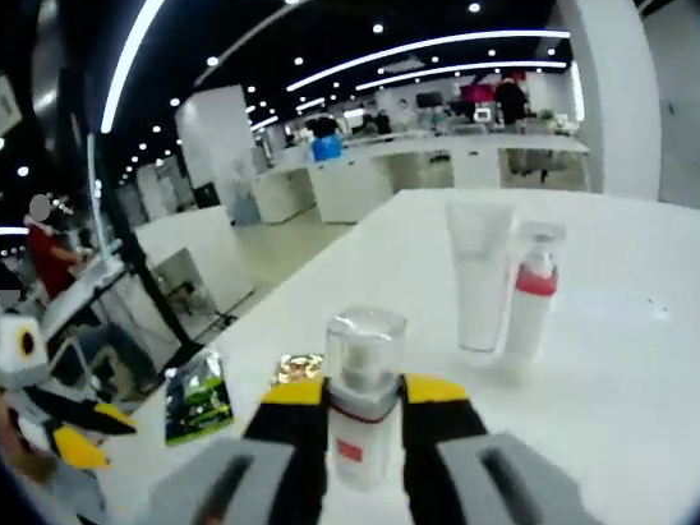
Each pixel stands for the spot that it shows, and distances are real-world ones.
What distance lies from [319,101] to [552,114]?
4.709 m

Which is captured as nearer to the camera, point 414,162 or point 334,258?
point 334,258

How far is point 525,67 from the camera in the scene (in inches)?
133.88

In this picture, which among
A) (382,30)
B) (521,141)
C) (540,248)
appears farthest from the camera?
(382,30)

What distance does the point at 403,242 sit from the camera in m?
0.587

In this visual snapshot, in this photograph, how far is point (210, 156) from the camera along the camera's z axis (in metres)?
3.679

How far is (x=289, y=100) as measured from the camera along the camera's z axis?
494.0 centimetres

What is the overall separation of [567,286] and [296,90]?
6157 millimetres

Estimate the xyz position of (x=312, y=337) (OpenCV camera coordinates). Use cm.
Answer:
(-5.6, 11.0, 37.9)

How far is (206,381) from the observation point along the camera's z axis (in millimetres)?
326

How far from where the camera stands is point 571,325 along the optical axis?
25.2 cm

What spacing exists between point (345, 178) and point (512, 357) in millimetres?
2667

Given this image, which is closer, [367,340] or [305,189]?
[367,340]

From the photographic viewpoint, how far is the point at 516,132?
2.477 meters

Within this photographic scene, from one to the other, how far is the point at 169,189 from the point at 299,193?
2961 millimetres

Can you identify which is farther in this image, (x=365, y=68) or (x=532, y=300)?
(x=365, y=68)

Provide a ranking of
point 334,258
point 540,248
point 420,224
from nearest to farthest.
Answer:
point 540,248, point 334,258, point 420,224

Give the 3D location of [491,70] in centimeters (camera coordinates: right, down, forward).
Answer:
(286.1, -397.1, 388.4)

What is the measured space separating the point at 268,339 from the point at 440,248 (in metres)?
0.366

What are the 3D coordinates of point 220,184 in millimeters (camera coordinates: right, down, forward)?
(-2155, -1270, 3921)

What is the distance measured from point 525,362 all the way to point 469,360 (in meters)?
0.077

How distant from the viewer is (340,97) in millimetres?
5002

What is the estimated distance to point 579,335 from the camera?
0.234 metres
